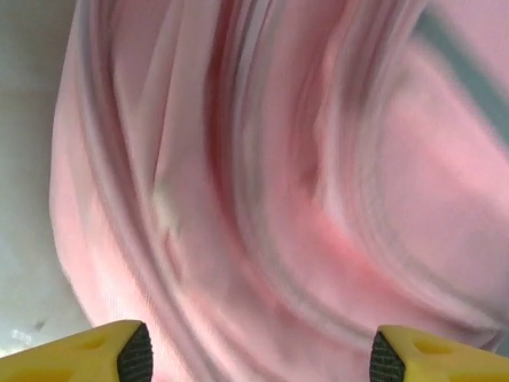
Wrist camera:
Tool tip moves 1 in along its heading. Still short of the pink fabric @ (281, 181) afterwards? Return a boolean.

true

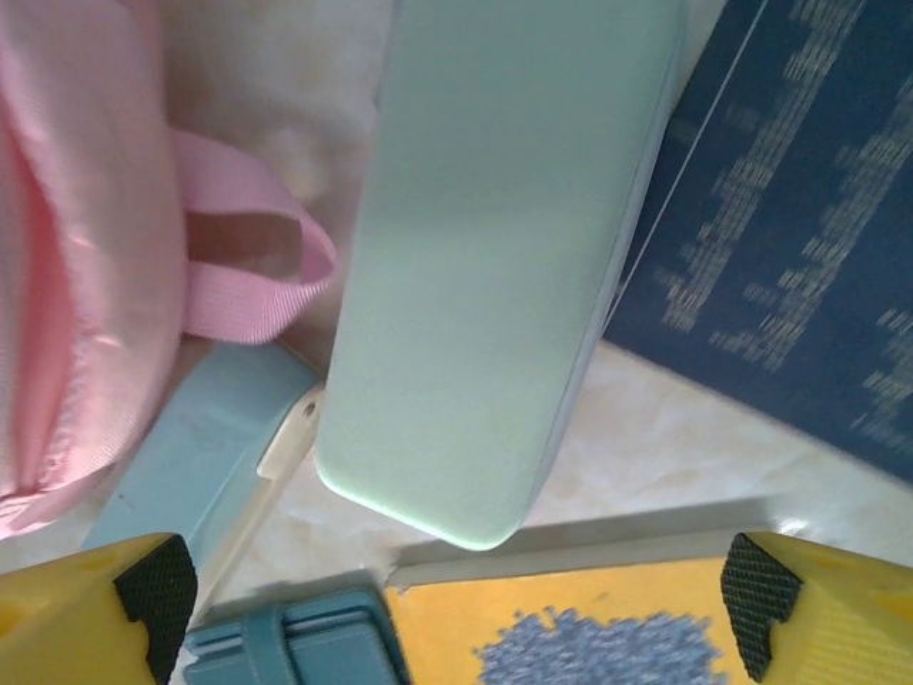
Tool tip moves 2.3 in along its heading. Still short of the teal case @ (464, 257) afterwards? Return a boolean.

true

